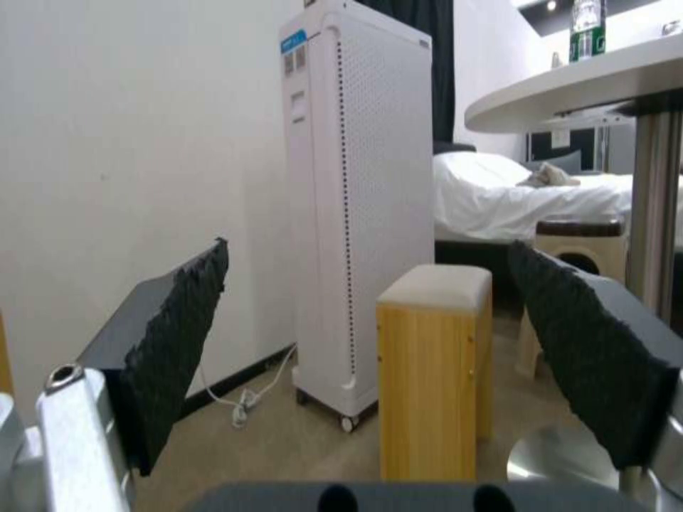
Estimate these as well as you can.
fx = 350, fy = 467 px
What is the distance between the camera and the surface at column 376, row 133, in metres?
The distance between the lens and the surface at column 376, row 133 is 1.085 m.
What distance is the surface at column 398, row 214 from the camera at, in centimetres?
The z-distance from the camera to the surface at column 398, row 214 is 120.1 cm.
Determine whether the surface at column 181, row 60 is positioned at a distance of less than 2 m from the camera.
yes
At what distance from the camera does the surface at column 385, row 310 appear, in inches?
The camera is separated from the surface at column 385, row 310 by 32.9 in.
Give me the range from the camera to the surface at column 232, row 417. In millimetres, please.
From the lens, the surface at column 232, row 417 is about 1268 mm away.
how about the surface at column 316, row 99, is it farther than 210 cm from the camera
no
